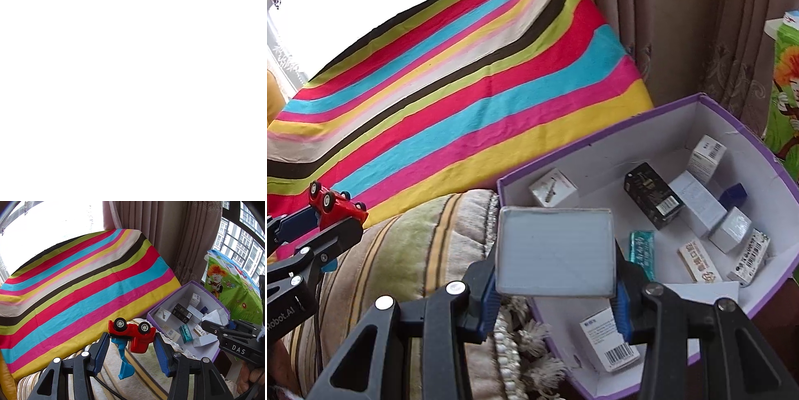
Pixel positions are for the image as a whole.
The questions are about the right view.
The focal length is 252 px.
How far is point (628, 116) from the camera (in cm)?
29.9
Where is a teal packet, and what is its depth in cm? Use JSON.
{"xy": [641, 252], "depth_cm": 27.7}
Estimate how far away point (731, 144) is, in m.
0.28
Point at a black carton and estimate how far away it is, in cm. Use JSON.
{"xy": [652, 194], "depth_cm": 30.3}
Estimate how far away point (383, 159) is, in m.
0.34
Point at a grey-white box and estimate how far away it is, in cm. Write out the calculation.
Location: (554, 252)
Edges: (496, 251), (615, 253)
Span in the image = √((615 - 496)² + (253 - 251)²) = 119 px
Actual span ≈ 4.2 cm
Depth = focal length × actual span / span in the image = 252 × 4.2 / 119 = 8.9 cm
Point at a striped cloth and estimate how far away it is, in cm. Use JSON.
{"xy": [454, 92], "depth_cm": 40.3}
